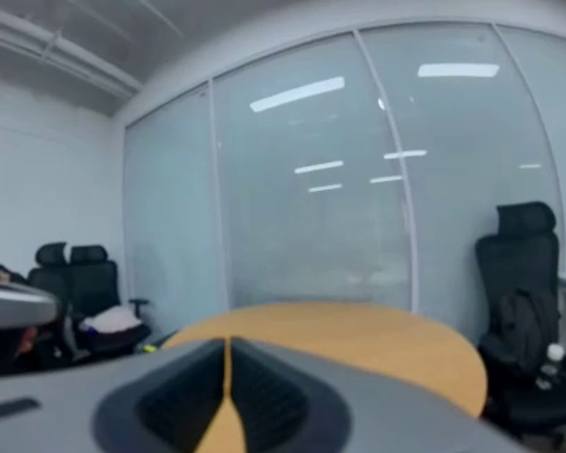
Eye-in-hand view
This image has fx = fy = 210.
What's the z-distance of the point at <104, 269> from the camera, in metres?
1.369

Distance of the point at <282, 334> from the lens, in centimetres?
71.7

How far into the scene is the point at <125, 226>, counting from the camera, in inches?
62.8

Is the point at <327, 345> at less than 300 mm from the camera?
no

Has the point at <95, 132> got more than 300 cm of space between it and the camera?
no

